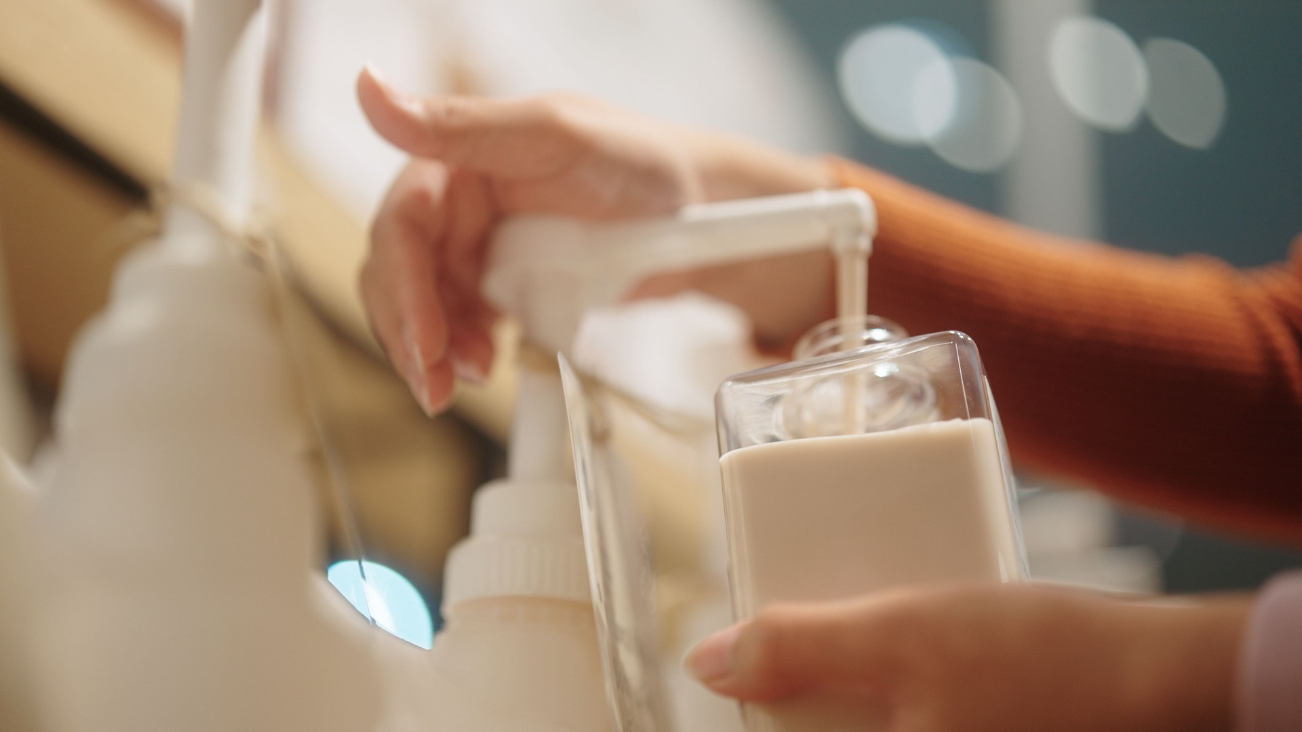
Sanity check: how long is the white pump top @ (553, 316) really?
~15.7 centimetres
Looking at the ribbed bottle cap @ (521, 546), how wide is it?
~3.6 centimetres
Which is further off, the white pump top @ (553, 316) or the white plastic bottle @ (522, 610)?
the white pump top
